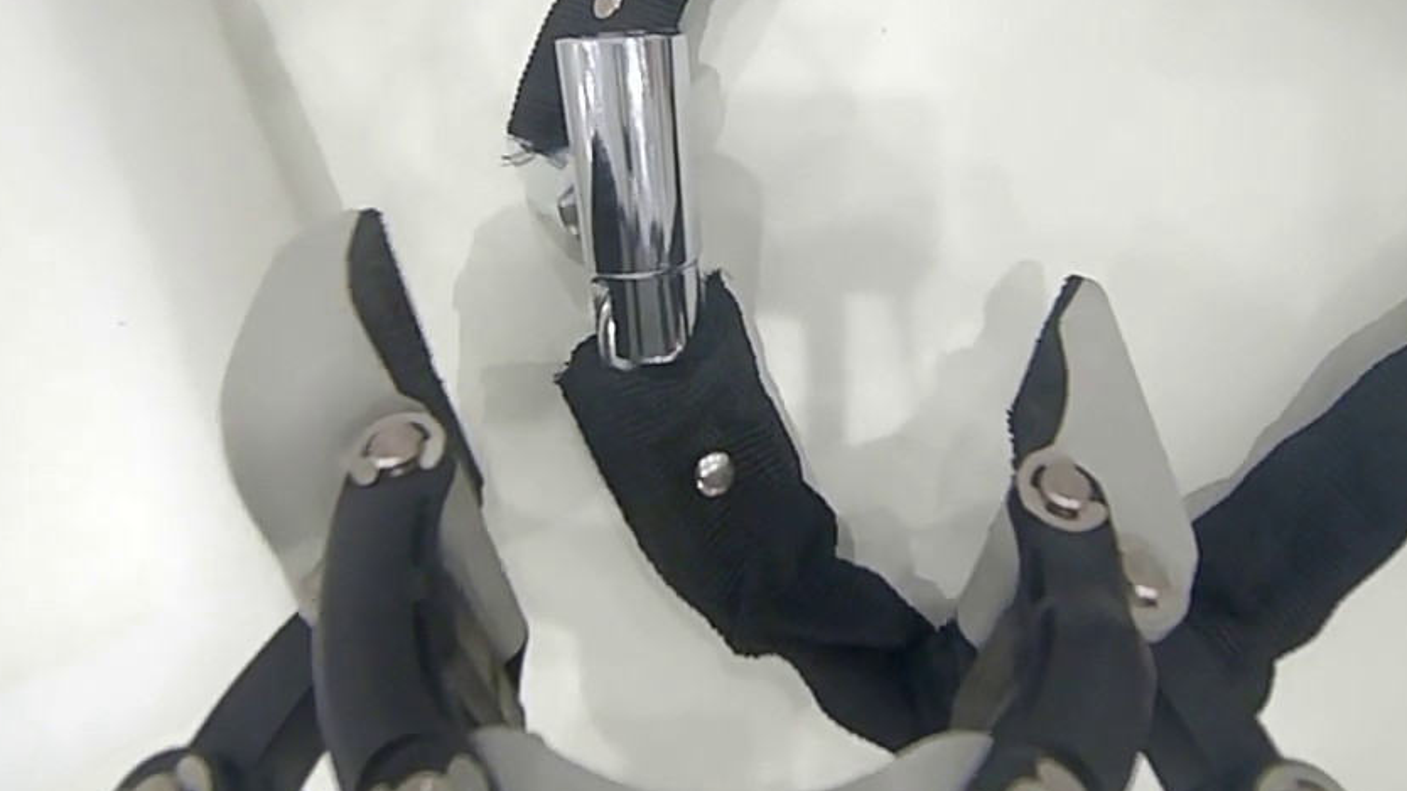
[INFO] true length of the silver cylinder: 48 millimetres
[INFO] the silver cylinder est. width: 17 millimetres
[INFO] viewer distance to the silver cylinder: 112 millimetres
